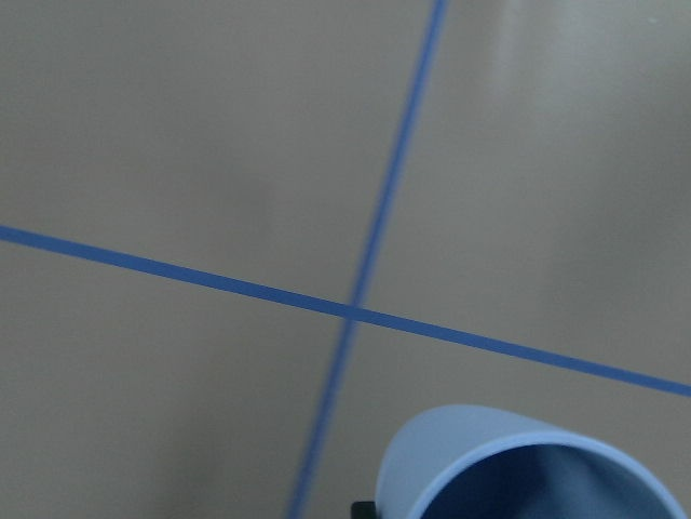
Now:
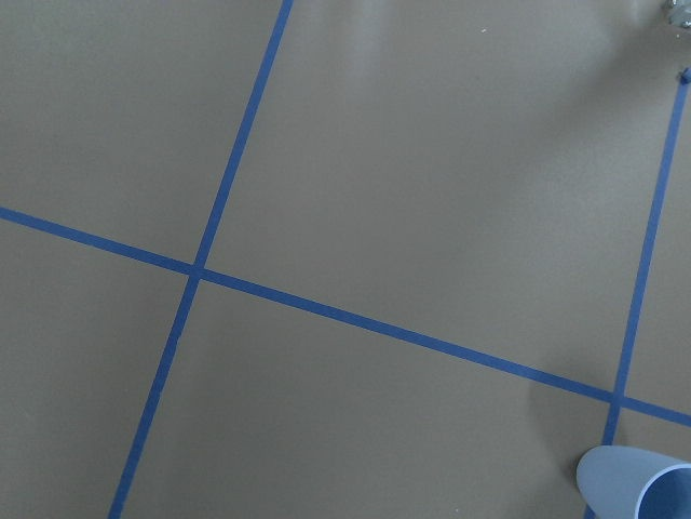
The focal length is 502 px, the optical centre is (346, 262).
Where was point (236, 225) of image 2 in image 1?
[396, 256]
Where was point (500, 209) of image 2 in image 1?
[663, 222]
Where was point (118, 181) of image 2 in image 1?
[253, 209]
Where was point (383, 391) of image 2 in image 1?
[555, 424]
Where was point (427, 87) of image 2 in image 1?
[591, 85]
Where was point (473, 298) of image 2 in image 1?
[638, 319]
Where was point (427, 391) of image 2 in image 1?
[595, 419]
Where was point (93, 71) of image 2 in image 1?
[205, 66]
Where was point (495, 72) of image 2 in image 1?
[658, 68]
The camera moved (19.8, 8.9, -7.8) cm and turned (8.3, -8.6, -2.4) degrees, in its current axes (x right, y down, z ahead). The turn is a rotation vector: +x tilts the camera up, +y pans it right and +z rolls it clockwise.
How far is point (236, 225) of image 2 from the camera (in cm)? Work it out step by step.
Match in image 1: (396, 256)
Lens distortion: small
Corrected for the turn = (396, 256) rotated by (-8.3, 8.6, 2.4) degrees = (473, 334)
Disparity in x = 473 − 236 = 237 px
Pixels from centre = 473 − 346 = 127 px
Depth = (focal length × move right − pixels from centre × move ahead) / disparity = (502 × 19.8 − 127 × (-7.8)) / 237 = (9939.6 − (-990.6)) / 237 = 10930.2 / 237 = 46.1 cm
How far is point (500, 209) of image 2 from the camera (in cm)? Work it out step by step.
Match in image 1: (663, 222)
Lens distortion: small
Corrected for the turn = (663, 222) rotated by (-8.3, 8.6, 2.4) degrees = (781, 311)
Disparity in x = 781 − 500 = 281 px
Pixels from centre = 781 − 346 = 435 px
Depth = (focal length × move right − pixels from centre × move ahead) / disparity = (502 × 19.8 − 435 × (-7.8)) / 281 = (9939.6 − (-3393)) / 281 = 13332.6 / 281 = 47.4 cm
